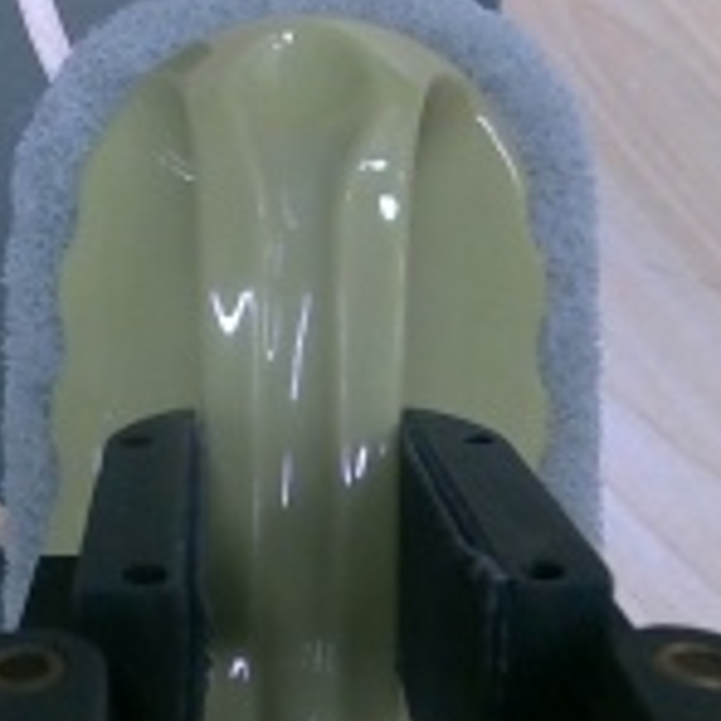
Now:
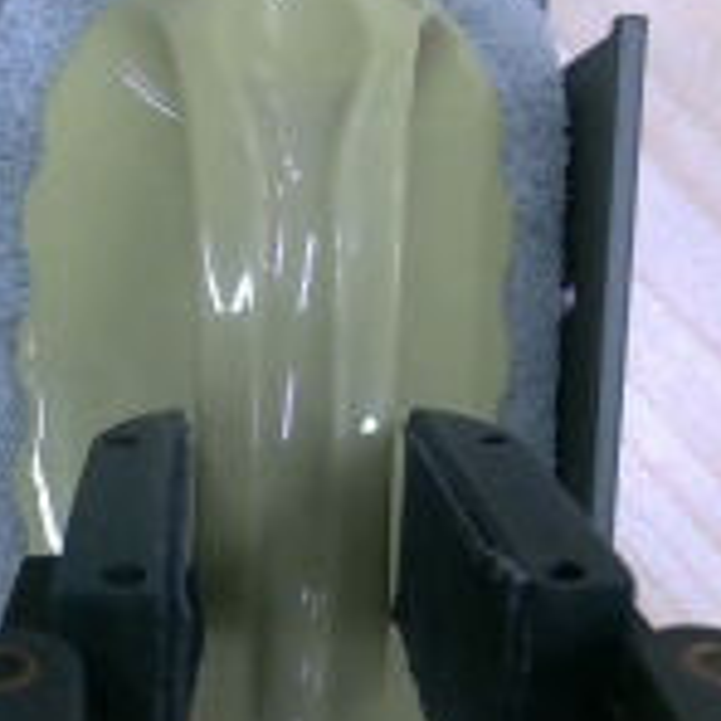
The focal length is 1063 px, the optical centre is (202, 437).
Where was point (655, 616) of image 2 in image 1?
hidden
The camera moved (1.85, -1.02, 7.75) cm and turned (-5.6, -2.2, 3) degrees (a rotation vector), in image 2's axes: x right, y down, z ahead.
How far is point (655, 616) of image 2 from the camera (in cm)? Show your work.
Same point in image 1: hidden, so can't triangulate
Depth ~ 17.3 cm
